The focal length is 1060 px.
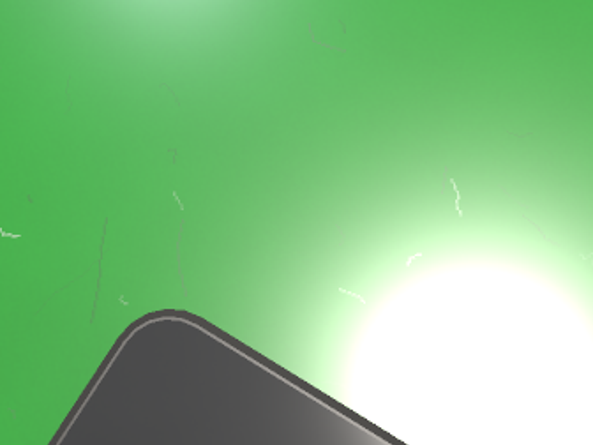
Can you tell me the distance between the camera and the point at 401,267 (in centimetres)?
18.2

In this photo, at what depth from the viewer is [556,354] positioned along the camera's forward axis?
0.178 m

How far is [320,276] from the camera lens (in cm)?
18.3

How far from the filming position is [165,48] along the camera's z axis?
0.193 m

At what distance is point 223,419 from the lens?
170 mm

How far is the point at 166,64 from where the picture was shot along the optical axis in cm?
19.2

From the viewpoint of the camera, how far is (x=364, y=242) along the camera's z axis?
0.184 m

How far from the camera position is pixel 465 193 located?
0.185 meters

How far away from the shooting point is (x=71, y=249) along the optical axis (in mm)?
185
